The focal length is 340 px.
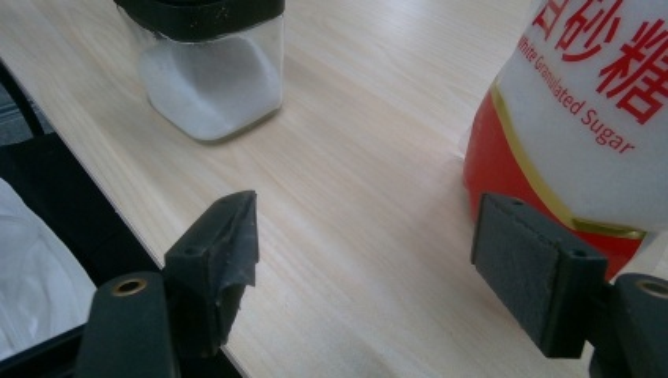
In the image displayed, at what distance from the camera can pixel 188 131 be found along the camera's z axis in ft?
0.693

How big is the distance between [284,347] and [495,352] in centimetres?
9.1

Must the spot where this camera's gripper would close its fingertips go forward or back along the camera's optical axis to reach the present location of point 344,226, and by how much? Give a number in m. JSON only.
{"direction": "forward", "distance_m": 0.070}

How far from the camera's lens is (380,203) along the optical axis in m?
0.195

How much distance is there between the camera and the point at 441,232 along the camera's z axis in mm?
187

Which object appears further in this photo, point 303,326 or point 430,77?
point 430,77

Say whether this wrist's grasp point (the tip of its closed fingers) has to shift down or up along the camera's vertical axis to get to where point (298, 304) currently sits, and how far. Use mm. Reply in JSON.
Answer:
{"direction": "down", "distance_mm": 45}

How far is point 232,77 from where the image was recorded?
0.628ft

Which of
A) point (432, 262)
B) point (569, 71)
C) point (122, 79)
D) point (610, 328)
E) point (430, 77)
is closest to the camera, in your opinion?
point (610, 328)

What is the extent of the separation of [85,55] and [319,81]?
0.593ft

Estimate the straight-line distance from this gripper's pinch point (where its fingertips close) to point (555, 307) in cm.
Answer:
5.9

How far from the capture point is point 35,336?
0.202m

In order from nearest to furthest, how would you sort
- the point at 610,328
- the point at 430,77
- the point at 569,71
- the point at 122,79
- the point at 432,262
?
the point at 610,328 → the point at 569,71 → the point at 432,262 → the point at 122,79 → the point at 430,77

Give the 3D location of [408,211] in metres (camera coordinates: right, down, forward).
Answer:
(0.043, 0.013, 0.193)

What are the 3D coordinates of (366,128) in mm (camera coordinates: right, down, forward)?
(23, -42, 239)

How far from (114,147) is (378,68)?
210 millimetres

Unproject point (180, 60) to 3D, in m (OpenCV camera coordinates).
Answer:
(-0.078, -0.065, 0.173)

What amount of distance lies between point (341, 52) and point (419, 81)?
0.247ft

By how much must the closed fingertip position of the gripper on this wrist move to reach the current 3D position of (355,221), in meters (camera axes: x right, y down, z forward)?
(0.003, 0.011, 0.072)

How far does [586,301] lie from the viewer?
0.223ft

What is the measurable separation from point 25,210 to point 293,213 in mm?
241

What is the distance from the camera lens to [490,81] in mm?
306

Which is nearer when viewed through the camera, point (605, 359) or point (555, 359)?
point (605, 359)

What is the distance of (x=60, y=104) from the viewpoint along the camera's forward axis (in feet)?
0.725

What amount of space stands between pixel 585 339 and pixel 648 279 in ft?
0.055

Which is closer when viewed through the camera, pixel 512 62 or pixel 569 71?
pixel 569 71

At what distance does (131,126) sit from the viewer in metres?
0.215
